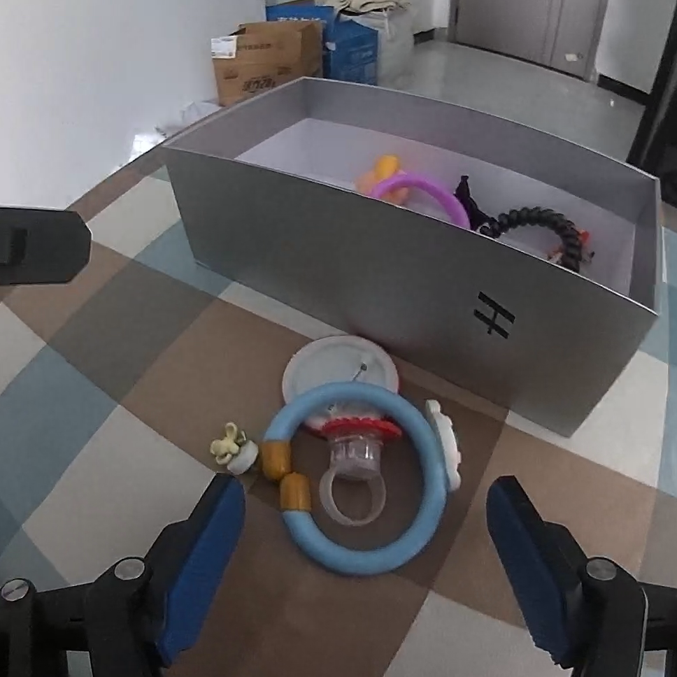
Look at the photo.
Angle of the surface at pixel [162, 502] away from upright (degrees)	90
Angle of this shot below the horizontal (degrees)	50
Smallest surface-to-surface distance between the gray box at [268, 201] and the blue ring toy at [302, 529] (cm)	2.0
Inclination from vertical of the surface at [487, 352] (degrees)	1
